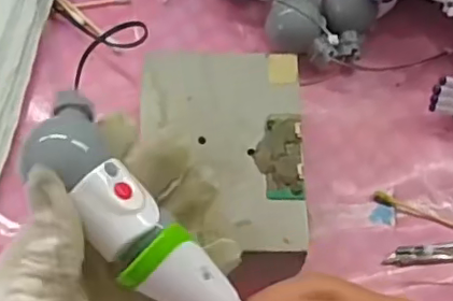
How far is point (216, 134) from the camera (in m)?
0.34
